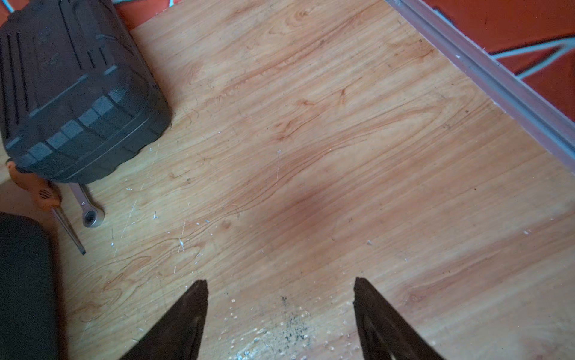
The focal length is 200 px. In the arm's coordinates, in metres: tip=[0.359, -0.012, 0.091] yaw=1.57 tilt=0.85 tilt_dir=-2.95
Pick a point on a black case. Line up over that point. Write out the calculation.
Black case: at (84, 109)
Spot straight below the gripper: (302, 277)
Gap right in the image ≈ -0.180 m
Gap up in the image ≈ 0.127 m
Image right, in the arm's axes = (cos(yaw), sin(yaw)) = (cos(1.57), sin(1.57)) = (0.001, 1.000)
Image up, in the arm's axes = (-sin(yaw), cos(yaw)) = (-1.000, 0.001)
Move = gap right × image right + gap up × image up = -0.180 × (0.001, 1.000) + 0.127 × (-1.000, 0.001) = (-0.127, -0.180) m
Goal = tip + move = (0.359, -0.012) + (-0.127, -0.180) = (0.232, -0.192) m
Distance to move = √((-0.127)² + (-0.180)²) = 0.220 m
Already lined up (within 0.02 m)? 0.220 ≥ 0.02, so no
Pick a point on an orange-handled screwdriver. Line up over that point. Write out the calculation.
Orange-handled screwdriver: at (45, 196)
Spot straight below the gripper: (302, 277)
Gap right in the image ≈ -0.287 m
Gap up in the image ≈ 0.072 m
Image right, in the arm's axes = (cos(yaw), sin(yaw)) = (cos(1.57), sin(1.57)) = (0.001, 1.000)
Image up, in the arm's axes = (-sin(yaw), cos(yaw)) = (-1.000, 0.001)
Move = gap right × image right + gap up × image up = -0.287 × (0.001, 1.000) + 0.072 × (-1.000, 0.001) = (-0.072, -0.287) m
Goal = tip + move = (0.359, -0.012) + (-0.072, -0.287) = (0.287, -0.299) m
Distance to move = √((-0.072)² + (-0.287)²) = 0.296 m
Already lined up (within 0.02 m)? 0.296 ≥ 0.02, so no
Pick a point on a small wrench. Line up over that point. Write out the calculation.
Small wrench: at (92, 214)
Spot straight below the gripper: (302, 277)
Gap right in the image ≈ -0.223 m
Gap up in the image ≈ 0.054 m
Image right, in the arm's axes = (cos(yaw), sin(yaw)) = (cos(1.57), sin(1.57)) = (0.001, 1.000)
Image up, in the arm's axes = (-sin(yaw), cos(yaw)) = (-1.000, 0.001)
Move = gap right × image right + gap up × image up = -0.223 × (0.001, 1.000) + 0.054 × (-1.000, 0.001) = (-0.054, -0.223) m
Goal = tip + move = (0.359, -0.012) + (-0.054, -0.223) = (0.305, -0.235) m
Distance to move = √((-0.054)² + (-0.223)²) = 0.229 m
Already lined up (within 0.02 m)? 0.229 ≥ 0.02, so no
